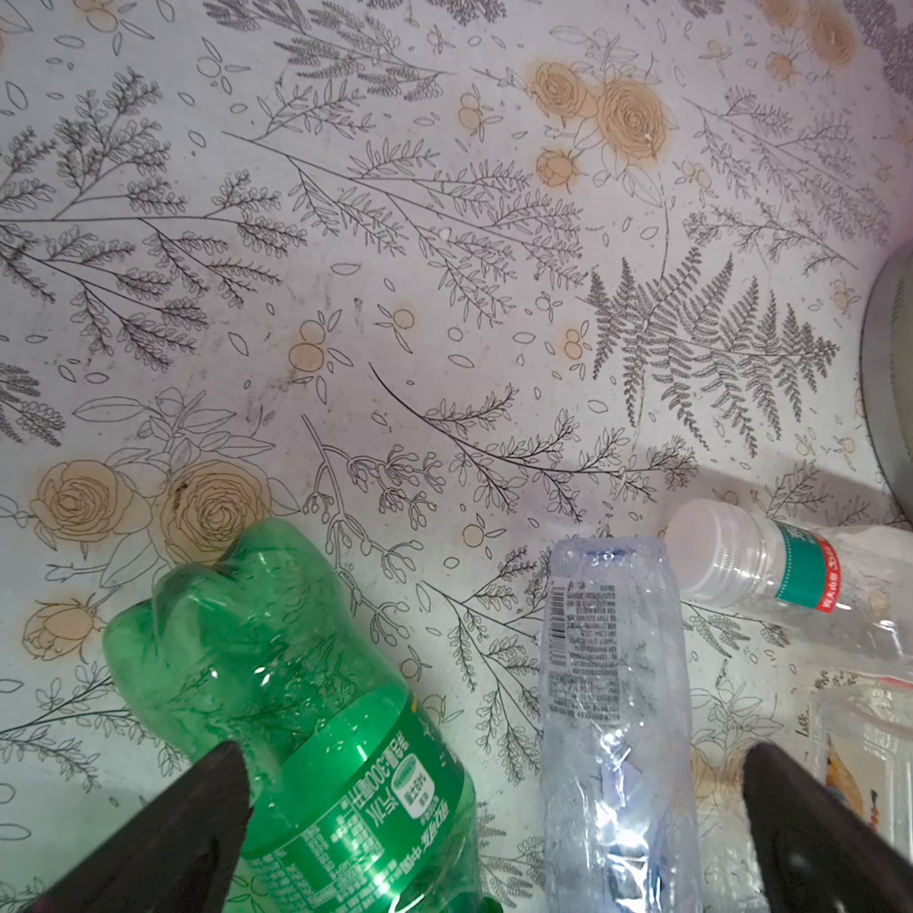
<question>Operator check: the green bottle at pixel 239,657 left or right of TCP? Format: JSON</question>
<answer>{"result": "left"}</answer>
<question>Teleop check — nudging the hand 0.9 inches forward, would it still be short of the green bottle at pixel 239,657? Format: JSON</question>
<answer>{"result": true}</answer>
